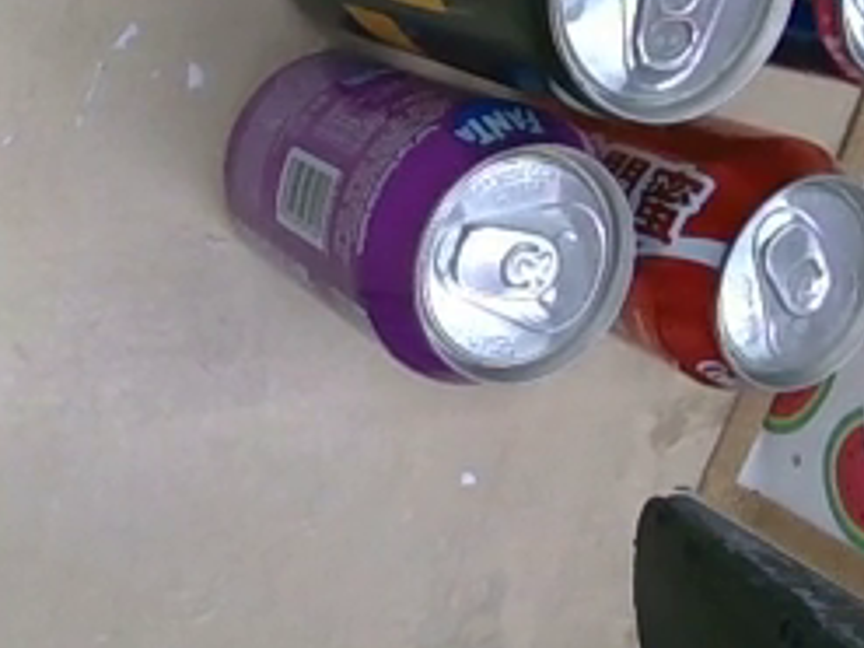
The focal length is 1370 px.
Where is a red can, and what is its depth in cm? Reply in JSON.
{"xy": [764, 253], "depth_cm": 31.7}
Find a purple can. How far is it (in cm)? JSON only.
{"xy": [452, 215], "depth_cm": 28.5}
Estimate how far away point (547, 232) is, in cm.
29.4
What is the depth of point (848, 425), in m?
0.45
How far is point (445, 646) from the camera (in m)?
0.47
